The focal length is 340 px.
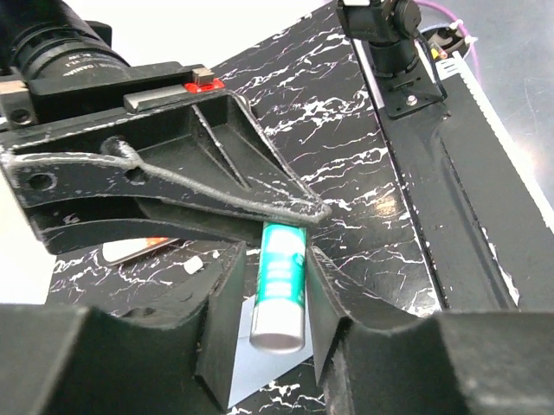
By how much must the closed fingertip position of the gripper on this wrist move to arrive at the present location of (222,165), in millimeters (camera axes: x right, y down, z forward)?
(-24, -40, 5)

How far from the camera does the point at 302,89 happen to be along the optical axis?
59.8cm

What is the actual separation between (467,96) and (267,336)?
18.42 inches

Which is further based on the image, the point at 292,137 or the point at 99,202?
the point at 292,137

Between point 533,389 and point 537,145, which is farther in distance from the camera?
point 537,145

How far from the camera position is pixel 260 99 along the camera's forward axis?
63.8cm

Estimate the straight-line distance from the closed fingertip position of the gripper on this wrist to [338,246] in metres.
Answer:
0.31

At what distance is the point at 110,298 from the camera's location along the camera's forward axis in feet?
1.94

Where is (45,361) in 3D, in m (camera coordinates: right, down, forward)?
(-0.022, 0.014, 0.031)

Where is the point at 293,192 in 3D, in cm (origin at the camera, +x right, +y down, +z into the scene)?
(0.7, -0.8, 15.5)

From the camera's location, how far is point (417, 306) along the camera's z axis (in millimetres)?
372

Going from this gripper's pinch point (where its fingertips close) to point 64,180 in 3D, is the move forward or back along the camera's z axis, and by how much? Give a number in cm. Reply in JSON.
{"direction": "back", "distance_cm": 2.6}

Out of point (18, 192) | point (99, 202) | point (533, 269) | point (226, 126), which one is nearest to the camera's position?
point (18, 192)

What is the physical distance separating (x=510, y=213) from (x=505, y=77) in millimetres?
195

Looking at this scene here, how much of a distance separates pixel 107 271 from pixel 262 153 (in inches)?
22.54

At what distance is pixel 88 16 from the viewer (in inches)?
27.33

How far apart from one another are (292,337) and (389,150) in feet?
1.38

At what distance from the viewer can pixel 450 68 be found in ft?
1.57

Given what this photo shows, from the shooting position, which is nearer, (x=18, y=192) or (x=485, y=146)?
(x=18, y=192)

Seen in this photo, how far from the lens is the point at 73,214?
0.471 feet

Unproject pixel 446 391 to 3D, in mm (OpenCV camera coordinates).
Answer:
(15, 16, 30)

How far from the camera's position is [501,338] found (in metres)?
0.03

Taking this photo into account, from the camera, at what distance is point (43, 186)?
0.12 metres

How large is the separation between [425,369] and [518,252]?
39.5cm

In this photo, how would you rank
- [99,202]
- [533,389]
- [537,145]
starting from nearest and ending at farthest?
1. [533,389]
2. [99,202]
3. [537,145]

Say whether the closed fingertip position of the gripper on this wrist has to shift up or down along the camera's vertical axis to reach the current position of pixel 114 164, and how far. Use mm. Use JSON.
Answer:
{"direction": "up", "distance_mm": 36}

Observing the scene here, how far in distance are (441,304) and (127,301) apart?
1.582ft
